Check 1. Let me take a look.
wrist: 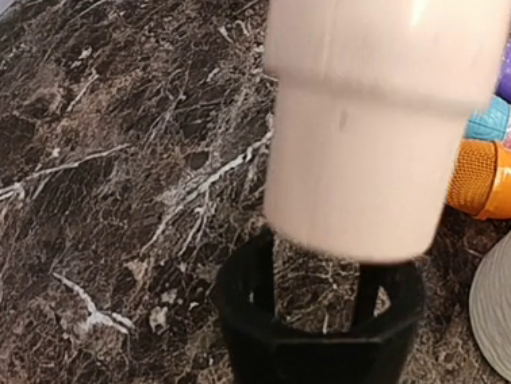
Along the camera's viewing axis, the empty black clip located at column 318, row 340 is 0.07 m out.
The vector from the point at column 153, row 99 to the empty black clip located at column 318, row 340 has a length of 0.31 m.
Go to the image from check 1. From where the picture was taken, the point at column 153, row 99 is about 0.35 m away.
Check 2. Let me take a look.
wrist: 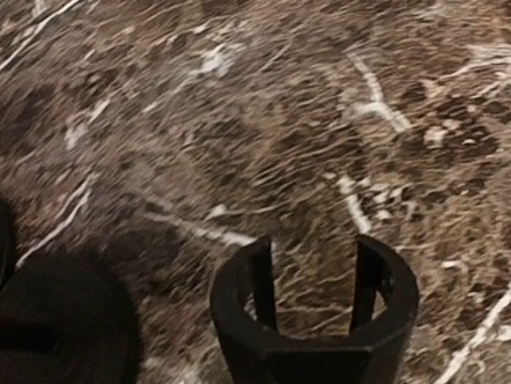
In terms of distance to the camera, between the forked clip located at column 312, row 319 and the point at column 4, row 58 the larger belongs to the point at column 4, row 58.
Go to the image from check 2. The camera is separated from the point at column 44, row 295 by 0.27 m.
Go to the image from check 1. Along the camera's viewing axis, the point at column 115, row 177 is 0.32 m out.
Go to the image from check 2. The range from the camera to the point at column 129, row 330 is 0.26 m.
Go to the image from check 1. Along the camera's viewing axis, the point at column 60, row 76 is 0.38 m out.
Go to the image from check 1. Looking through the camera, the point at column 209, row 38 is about 0.38 m away.
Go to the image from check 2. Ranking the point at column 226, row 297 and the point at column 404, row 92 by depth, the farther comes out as the point at column 404, row 92.
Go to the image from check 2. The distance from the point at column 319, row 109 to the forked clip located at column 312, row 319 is 0.13 m.
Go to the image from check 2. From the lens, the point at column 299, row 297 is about 0.26 m away.
